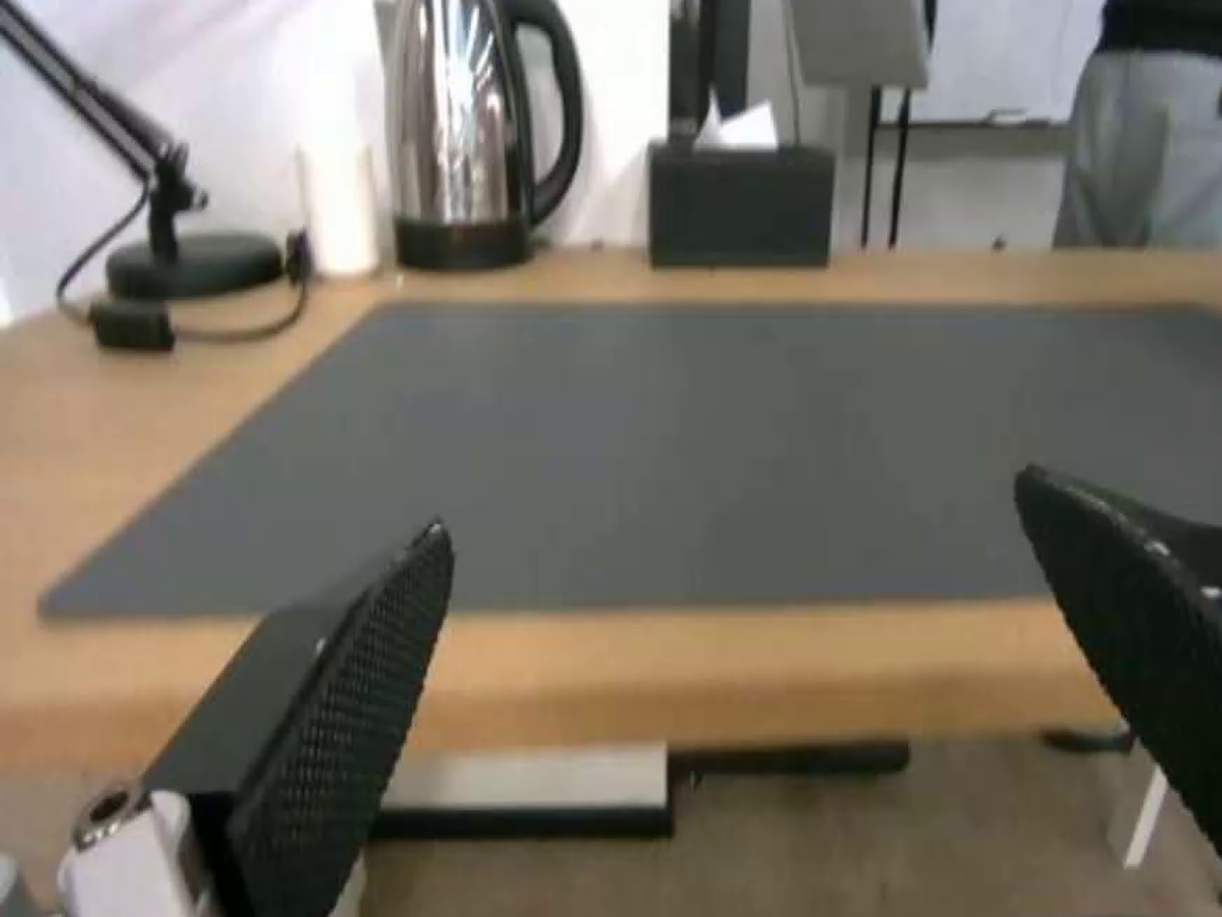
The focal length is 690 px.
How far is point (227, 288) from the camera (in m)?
0.628
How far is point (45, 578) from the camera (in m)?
0.271
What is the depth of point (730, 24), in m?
0.888
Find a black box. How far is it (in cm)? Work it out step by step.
Location: (726, 205)
Opposite edges: (649, 204), (831, 204)
Size in the image = 831 - 649 = 182 px
Real size: about 19.8 cm
Distance from the camera = focal length * real size / size in the image = 690 * 19.8 / 182 = 75.1 cm
